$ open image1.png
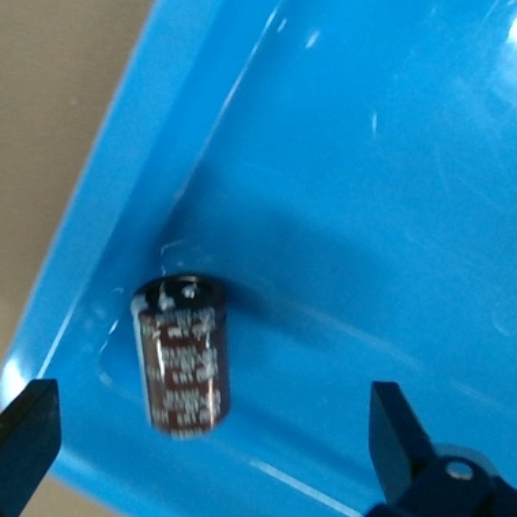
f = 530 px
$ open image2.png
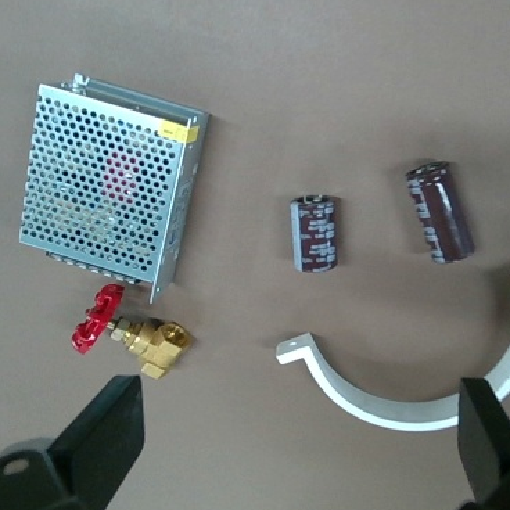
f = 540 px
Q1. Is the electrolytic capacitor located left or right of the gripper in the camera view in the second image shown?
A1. right

